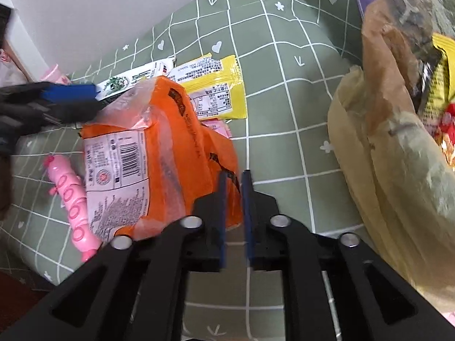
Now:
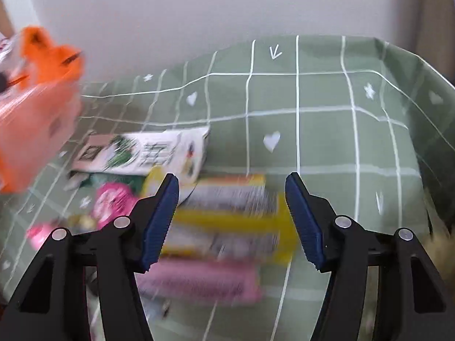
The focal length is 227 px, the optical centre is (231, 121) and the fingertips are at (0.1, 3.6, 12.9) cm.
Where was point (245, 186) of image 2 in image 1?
[199, 61]
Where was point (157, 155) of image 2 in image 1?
[142, 78]
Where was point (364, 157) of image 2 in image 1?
[278, 37]
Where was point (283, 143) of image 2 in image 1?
[224, 46]
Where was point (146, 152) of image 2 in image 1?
[134, 80]
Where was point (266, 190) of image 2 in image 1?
[213, 60]
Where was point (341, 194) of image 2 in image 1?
[266, 59]
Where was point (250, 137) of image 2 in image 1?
[203, 49]
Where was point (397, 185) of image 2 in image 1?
[312, 51]
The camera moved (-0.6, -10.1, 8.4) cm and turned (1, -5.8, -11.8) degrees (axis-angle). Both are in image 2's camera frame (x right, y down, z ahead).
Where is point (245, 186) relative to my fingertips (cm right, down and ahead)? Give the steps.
In image 1: (199, 61)
Lens distortion: small
Without the rotation = (199, 61) rotated by (-1, 5.8, 11.8) degrees = (234, 63)
Parallax in y = 63 − 186 = -123 px
Pixels from centre = 63 − 121 = -58 px
Depth = (focal length × move down − pixels from centre × move ahead) / parallax = (227 × (-10.1) − (-58) × 8.4) / (-123) = (-2292.7 − (-487.2)) / (-123) = -1805.5 / (-123) = 14.7 cm
Right of the camera ≈ 1.0 cm
Down from the camera ≈ 4.3 cm
Offset = (right, down, depth) − fingertips = (1.0, 4.3, 14.7) − (0.1, 3.6, 12.9) = (0.9, 0.7, 1.8) cm
Would closing now pinch that exact spot? maybe
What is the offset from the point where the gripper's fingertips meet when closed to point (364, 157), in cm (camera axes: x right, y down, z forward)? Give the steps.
In image 1: (278, 37)
Lens distortion: too large to triangulate
Depth by eye ≈ 14.9 cm
Right of the camera ≈ 10.1 cm
Down from the camera ≈ 2.7 cm
Offset = (right, down, depth) − fingertips = (10.1, 2.7, 14.9) − (0.1, 3.6, 12.9) = (10.0, -0.9, 2.0) cm
Would closing now pinch that exact spot? no
